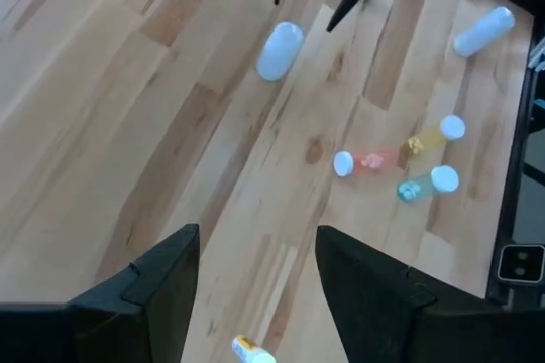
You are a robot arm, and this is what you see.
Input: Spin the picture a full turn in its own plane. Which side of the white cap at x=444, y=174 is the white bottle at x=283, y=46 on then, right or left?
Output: Left.
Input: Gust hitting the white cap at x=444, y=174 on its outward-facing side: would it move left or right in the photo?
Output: Left.
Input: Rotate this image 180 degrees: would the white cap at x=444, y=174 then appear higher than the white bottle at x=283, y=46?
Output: Yes.
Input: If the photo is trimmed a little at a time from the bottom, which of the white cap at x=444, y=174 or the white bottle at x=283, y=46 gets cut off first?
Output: The white cap.
